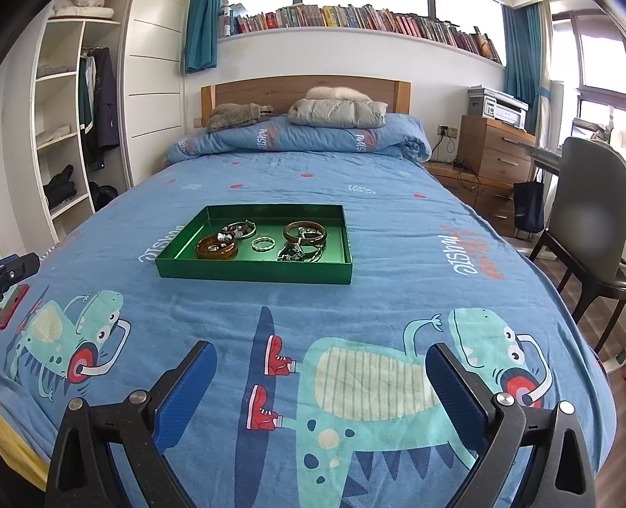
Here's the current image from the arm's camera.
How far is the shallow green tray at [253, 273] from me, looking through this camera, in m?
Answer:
0.348 m
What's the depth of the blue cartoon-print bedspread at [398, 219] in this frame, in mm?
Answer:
557 mm
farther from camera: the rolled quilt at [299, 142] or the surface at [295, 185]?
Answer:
The rolled quilt at [299, 142]
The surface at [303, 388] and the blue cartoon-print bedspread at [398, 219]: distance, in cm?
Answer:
44.4 cm
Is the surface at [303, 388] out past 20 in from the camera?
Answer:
No
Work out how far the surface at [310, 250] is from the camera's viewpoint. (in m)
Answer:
0.429 m
